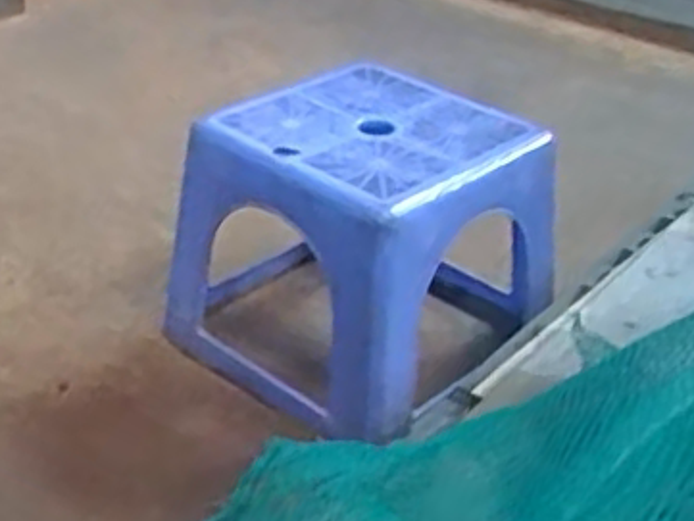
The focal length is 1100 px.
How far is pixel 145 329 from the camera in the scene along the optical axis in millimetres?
974

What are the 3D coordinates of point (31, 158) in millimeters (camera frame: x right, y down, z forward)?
(-358, -116, 1250)

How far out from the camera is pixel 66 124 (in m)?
1.330

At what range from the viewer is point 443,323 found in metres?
1.022

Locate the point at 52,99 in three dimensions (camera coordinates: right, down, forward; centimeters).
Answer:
(-37.3, -20.5, 139.4)

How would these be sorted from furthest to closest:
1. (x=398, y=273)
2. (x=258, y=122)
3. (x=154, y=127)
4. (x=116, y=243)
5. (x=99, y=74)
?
(x=99, y=74)
(x=154, y=127)
(x=116, y=243)
(x=258, y=122)
(x=398, y=273)

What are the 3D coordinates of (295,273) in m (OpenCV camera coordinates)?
(-0.050, 0.013, 1.068)

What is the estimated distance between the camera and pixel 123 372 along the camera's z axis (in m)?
0.929

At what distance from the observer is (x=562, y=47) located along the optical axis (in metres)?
1.762

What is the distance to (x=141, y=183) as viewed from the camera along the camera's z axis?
3.986ft

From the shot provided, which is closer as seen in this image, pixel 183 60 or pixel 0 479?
pixel 0 479

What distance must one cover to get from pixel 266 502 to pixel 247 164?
0.513 meters

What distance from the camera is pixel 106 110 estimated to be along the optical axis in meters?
1.402

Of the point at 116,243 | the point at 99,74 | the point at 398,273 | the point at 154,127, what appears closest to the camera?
the point at 398,273

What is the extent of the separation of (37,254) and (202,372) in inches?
9.47

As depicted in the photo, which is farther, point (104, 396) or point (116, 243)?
point (116, 243)

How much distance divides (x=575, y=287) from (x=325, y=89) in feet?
0.887

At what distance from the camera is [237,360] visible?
90.9 cm

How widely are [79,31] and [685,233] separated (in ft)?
3.454

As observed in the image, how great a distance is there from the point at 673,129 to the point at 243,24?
657 millimetres

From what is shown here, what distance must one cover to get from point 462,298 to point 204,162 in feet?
1.007

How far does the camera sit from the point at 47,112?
1350 millimetres

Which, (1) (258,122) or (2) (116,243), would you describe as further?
(2) (116,243)
